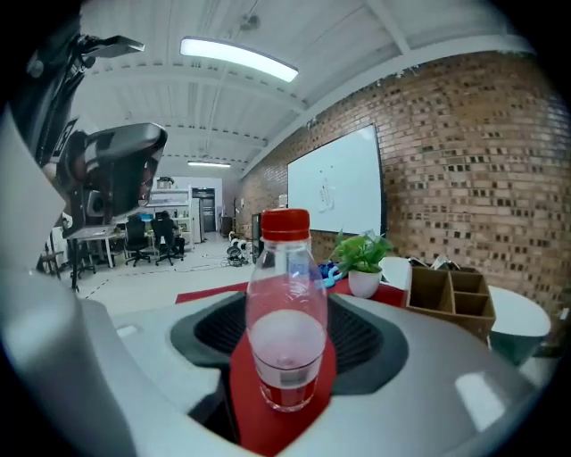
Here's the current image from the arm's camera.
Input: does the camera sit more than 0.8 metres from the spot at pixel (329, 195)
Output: Yes
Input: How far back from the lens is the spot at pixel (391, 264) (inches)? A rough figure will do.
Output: 32 inches
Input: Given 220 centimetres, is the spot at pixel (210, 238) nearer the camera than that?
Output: No
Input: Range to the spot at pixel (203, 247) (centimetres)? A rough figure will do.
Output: 382 centimetres
